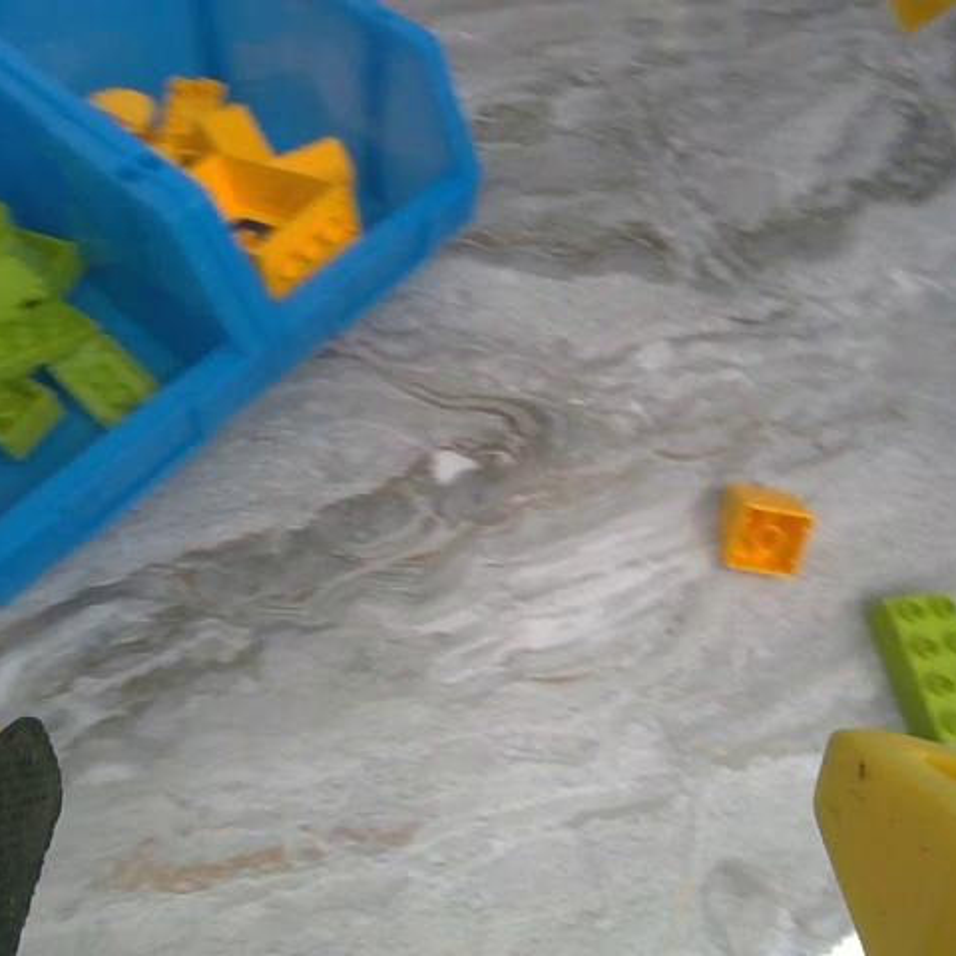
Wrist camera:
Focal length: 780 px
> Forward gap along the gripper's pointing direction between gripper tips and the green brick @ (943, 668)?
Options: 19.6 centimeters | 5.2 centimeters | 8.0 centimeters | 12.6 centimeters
19.6 centimeters
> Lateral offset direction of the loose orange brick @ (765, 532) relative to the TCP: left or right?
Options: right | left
right
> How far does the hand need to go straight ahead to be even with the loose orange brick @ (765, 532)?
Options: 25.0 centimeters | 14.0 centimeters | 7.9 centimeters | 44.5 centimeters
25.0 centimeters
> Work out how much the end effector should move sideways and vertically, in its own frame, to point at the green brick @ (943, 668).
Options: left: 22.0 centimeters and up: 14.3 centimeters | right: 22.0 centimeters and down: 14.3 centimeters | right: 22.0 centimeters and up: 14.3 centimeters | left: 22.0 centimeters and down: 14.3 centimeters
right: 22.0 centimeters and down: 14.3 centimeters
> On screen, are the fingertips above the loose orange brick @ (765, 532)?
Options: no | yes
no
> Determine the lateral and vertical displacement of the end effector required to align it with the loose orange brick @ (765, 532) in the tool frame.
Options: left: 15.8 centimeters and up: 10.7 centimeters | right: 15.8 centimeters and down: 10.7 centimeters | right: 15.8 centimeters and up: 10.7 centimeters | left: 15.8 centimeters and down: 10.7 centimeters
right: 15.8 centimeters and down: 10.7 centimeters
